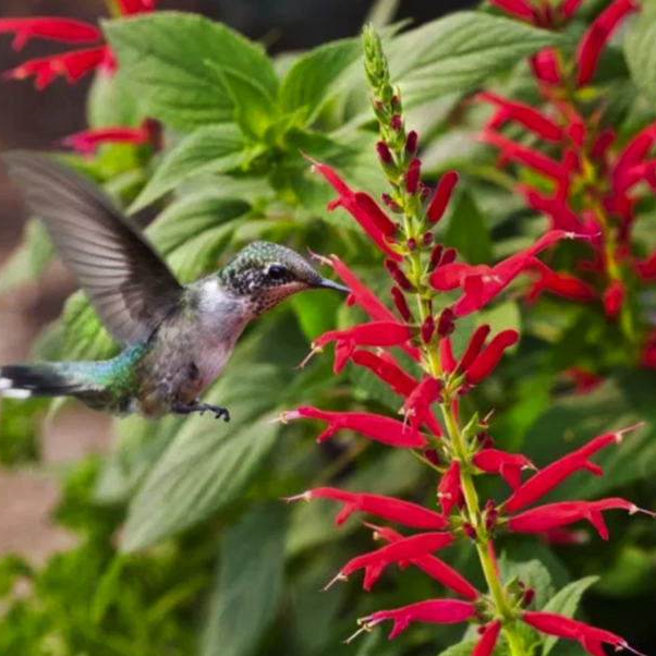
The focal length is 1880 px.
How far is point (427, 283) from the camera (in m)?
0.391
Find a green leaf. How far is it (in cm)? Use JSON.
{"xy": [621, 414], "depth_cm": 60.2}
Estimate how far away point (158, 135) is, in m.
0.671
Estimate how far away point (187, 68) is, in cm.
52.7
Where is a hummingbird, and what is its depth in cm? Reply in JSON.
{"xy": [145, 302], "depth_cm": 42.0}
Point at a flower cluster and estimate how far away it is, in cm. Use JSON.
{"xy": [445, 411], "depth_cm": 40.4}
